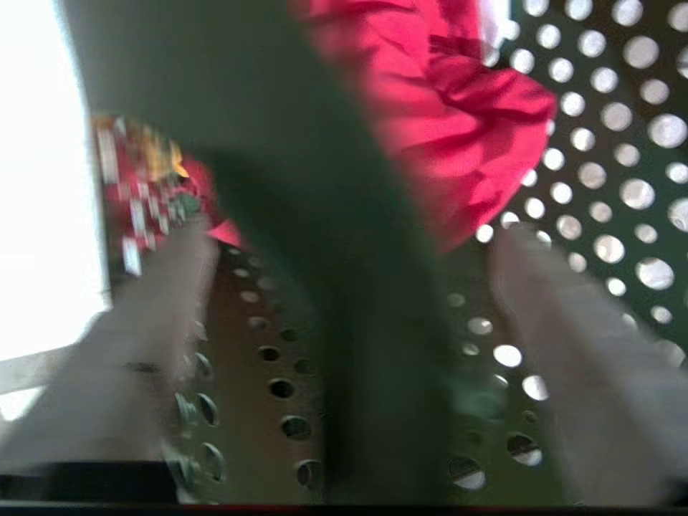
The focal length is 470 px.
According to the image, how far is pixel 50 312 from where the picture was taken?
41.8cm

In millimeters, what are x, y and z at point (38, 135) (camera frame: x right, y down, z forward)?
(-254, -102, 368)

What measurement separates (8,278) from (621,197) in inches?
18.58

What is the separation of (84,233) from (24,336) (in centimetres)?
11.9

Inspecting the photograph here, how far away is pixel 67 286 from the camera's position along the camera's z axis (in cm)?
41.5

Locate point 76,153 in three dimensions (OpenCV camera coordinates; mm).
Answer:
(-224, -88, 375)

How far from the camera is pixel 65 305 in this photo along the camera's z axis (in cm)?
42.1

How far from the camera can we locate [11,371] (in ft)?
1.408

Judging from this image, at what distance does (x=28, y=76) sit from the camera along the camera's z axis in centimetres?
35.1

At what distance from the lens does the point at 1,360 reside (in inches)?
16.50

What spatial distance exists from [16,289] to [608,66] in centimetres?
47.7

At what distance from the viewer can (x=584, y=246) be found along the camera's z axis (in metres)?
0.307

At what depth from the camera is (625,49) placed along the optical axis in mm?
262

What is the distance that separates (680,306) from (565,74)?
14.8 cm

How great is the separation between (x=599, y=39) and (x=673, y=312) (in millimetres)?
158

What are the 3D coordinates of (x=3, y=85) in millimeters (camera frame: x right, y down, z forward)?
(-267, -135, 346)

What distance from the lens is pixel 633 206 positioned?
0.279m

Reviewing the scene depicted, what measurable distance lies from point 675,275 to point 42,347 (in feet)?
1.664
